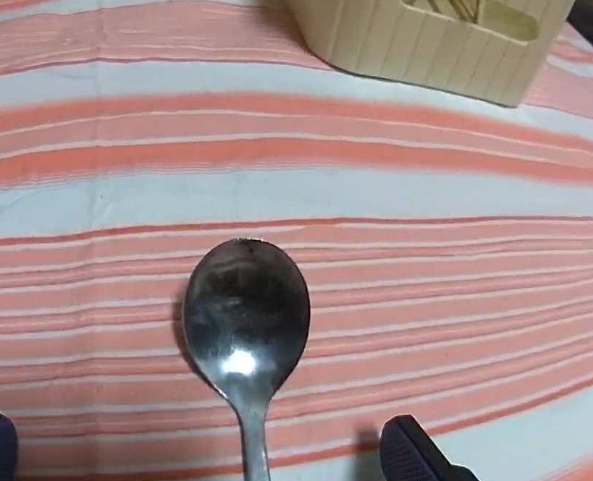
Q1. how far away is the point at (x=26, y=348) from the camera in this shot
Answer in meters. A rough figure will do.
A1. Estimated at 0.11 m.

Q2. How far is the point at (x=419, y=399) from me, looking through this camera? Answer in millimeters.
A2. About 129 mm.

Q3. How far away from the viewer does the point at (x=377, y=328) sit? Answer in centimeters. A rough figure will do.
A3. About 14 cm.

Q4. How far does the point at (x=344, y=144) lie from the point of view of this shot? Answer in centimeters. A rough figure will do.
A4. Roughly 19 cm from the viewpoint.

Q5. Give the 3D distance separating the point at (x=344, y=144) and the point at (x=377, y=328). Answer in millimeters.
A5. Looks like 87 mm.

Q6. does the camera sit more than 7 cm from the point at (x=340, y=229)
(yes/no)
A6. yes

